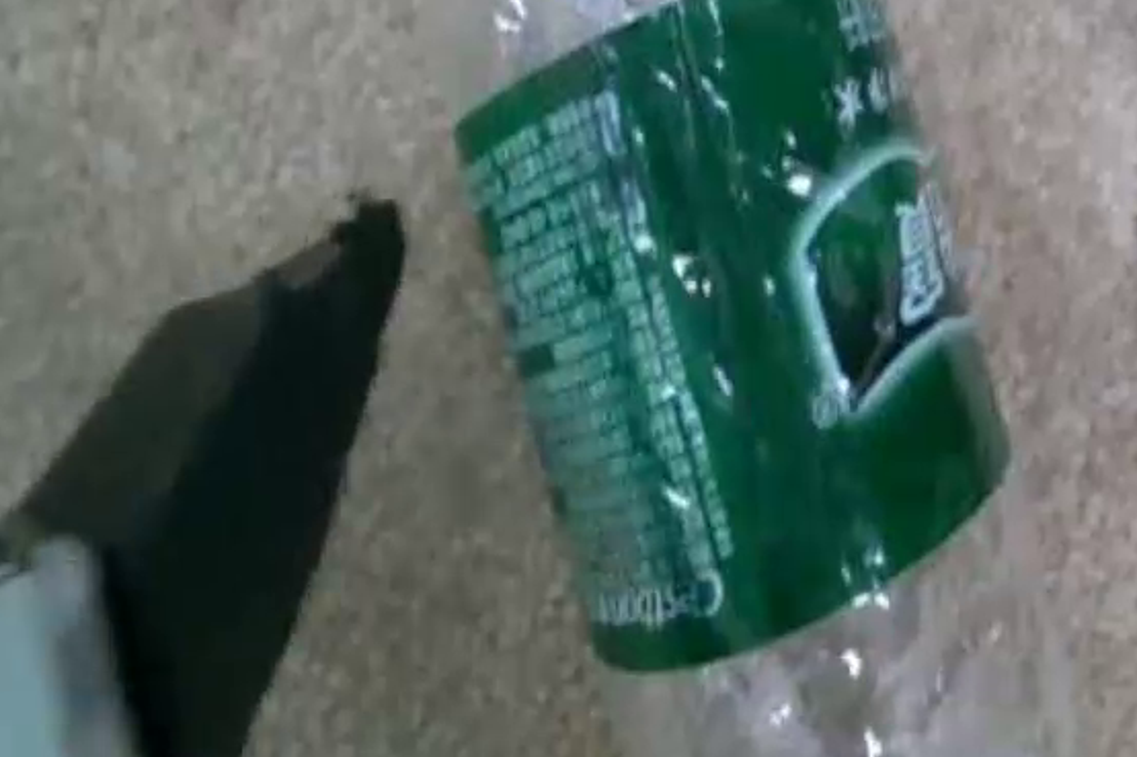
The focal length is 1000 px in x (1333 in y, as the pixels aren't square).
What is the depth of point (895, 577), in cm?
11.2
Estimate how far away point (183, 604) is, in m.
0.08
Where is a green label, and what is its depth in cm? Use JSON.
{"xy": [704, 200], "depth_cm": 10.8}
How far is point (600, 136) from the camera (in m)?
0.11
